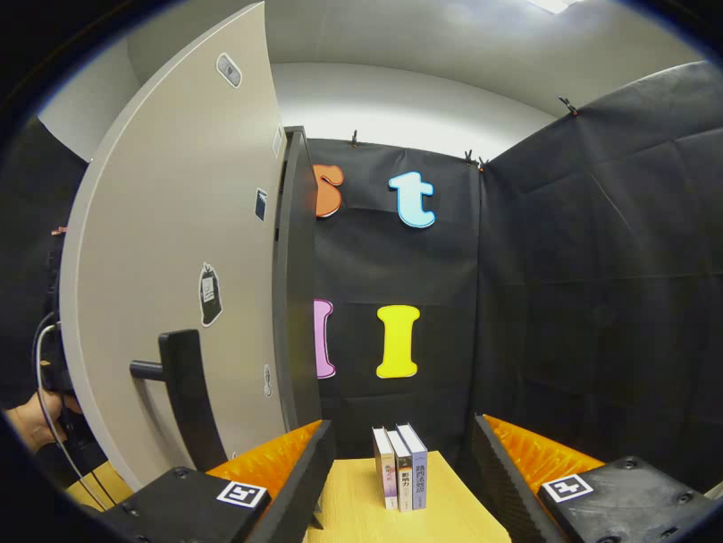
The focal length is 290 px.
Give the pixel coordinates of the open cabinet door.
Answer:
(183, 259)

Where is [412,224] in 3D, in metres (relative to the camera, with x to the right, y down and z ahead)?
(0.186, -0.202, 1.038)

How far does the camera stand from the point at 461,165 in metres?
1.12

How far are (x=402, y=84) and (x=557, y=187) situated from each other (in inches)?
45.59

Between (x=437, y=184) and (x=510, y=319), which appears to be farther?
(x=437, y=184)

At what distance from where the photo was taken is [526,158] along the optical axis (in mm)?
816

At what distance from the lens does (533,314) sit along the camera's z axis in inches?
29.63

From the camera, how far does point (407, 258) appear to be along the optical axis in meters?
1.02

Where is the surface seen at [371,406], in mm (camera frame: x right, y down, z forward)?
(23, 555, 933)

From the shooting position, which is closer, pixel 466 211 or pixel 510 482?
pixel 510 482

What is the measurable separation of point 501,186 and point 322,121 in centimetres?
83.1

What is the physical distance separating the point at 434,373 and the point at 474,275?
463mm

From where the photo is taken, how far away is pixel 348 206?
3.276 ft

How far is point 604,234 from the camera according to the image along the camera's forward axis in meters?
0.52

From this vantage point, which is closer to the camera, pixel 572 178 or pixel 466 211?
pixel 572 178

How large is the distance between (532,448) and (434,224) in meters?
1.04

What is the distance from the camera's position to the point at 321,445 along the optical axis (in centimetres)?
11.7

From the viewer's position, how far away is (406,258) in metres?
1.02
